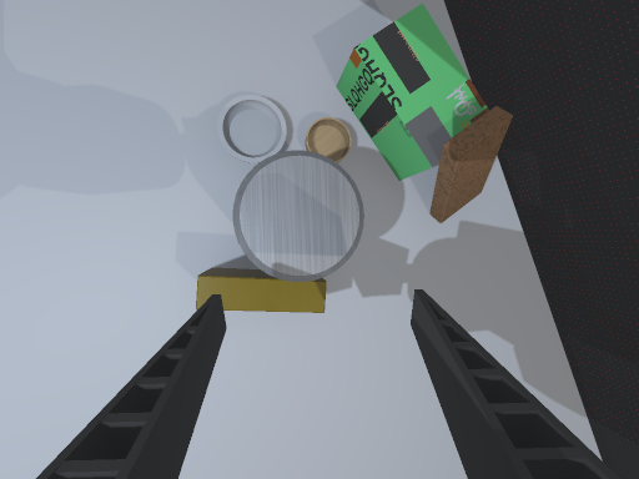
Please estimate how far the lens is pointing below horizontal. Roughly 81°
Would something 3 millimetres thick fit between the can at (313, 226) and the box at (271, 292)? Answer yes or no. Yes
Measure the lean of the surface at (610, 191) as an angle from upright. Roughly 0°
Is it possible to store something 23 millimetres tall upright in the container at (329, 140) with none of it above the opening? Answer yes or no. No
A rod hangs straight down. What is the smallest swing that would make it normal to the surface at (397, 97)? Roughly 1°
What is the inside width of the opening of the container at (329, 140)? Roughly 36 millimetres
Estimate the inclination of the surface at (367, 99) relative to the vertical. Roughly 0°
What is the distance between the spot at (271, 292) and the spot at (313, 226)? Roughly 70 millimetres
